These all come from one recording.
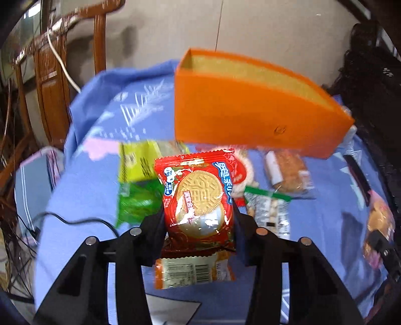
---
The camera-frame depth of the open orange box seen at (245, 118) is 198 mm.
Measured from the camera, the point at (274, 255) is 56 mm away.
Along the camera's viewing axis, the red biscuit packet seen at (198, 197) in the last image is 98 mm out.
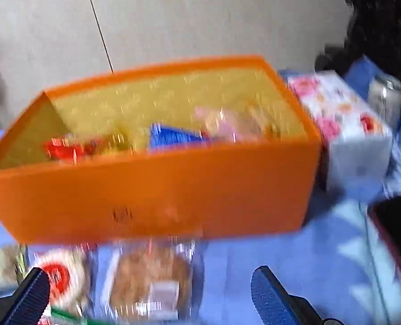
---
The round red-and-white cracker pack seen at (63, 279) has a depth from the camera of 224 mm.
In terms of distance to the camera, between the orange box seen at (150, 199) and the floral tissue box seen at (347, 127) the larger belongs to the floral tissue box.
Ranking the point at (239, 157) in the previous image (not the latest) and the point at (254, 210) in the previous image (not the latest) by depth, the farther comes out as the point at (239, 157) in the previous image (not the latest).
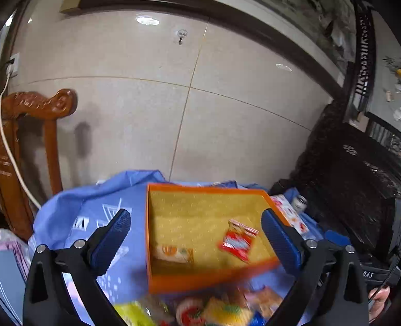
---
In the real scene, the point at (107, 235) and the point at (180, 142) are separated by 402 mm, point to point.
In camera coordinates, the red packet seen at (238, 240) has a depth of 374 mm.
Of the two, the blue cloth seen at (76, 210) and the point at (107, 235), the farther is the blue cloth seen at (76, 210).
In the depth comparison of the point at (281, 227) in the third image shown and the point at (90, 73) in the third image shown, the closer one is the point at (281, 227) in the third image shown.
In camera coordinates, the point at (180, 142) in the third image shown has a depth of 461 mm.
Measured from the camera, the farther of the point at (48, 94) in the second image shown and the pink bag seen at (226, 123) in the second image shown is the point at (48, 94) in the second image shown.
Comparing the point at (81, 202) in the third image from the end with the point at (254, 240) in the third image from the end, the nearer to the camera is the point at (254, 240) in the third image from the end.
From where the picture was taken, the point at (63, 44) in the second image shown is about 461 mm away.
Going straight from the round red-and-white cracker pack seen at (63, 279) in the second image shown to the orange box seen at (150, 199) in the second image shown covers 120 mm.
